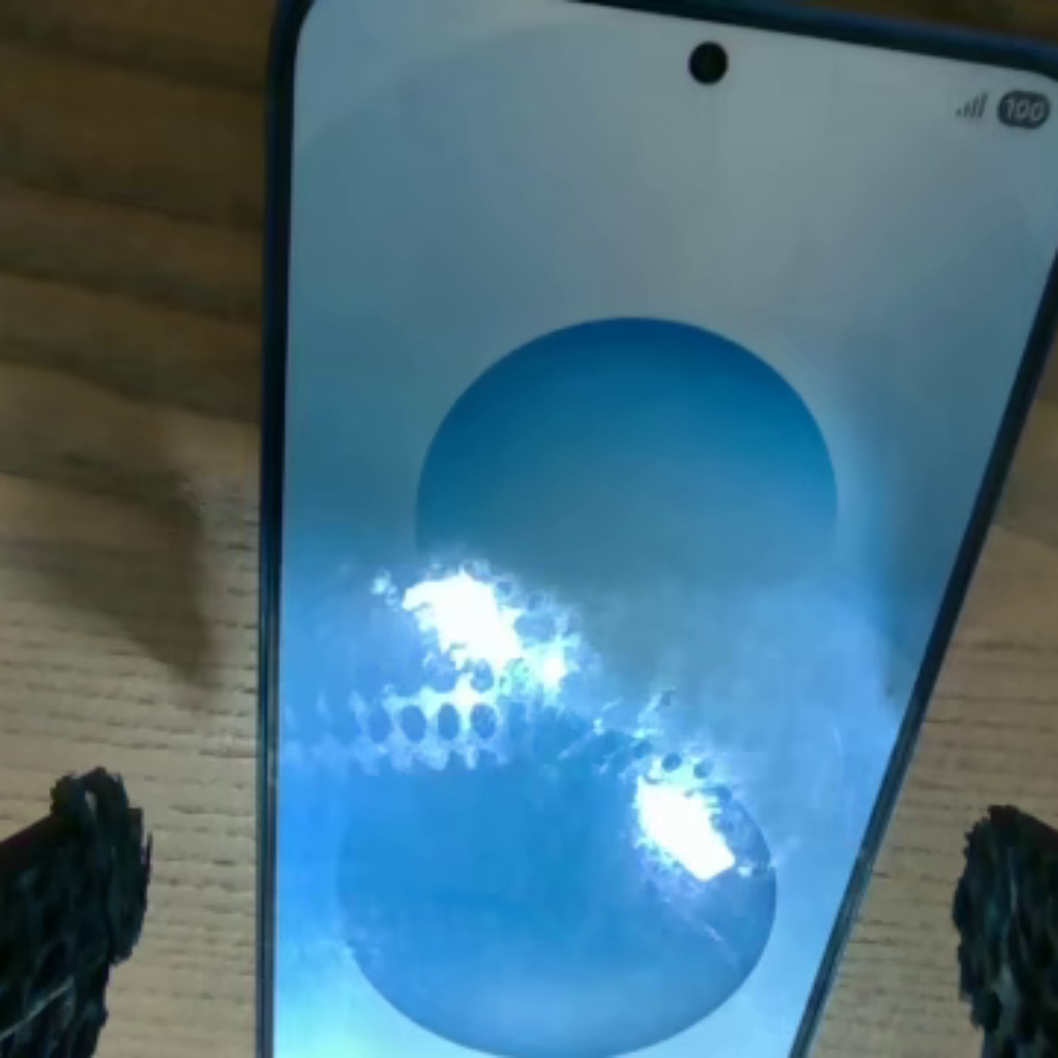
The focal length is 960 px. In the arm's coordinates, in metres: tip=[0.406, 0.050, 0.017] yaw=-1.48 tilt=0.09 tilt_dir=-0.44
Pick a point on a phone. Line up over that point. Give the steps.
Phone: pixel (677, 233)
Spot straight below the gripper: (536, 759)
Offset right in the picture ≈ 0.013 m
Offset up in the picture ≈ 0.059 m
Picture right, in the arm's axes = (cos(yaw), sin(yaw)) = (cos(-1.48), sin(-1.48)) = (0.091, -0.996)
Picture up, in the arm's axes = (-sin(yaw), cos(yaw)) = (0.996, 0.091)
Move = offset right × picture right + offset up × picture up = 0.013 × (0.091, -0.996) + 0.059 × (0.996, 0.091) = (0.060, -0.008) m
Goal = tip + move = (0.406, 0.050) + (0.060, -0.008) = (0.466, 0.042) m
Length of the move = √(0.060² + (-0.008)²) = 0.061 m
Lined up before moving (within 0.02 m)? 0.061 ≥ 0.02, so no
